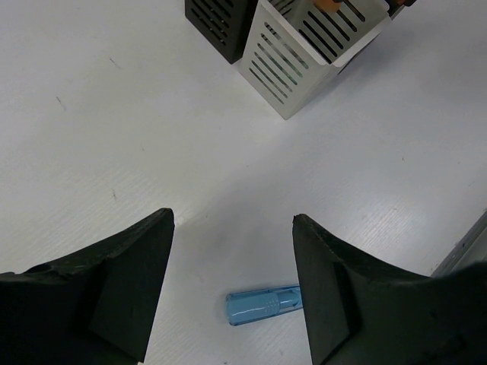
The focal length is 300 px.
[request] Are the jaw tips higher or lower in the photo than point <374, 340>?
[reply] higher
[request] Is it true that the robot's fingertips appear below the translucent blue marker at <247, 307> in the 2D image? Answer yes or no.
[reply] no
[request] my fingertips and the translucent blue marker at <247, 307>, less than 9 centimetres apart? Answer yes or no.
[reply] no
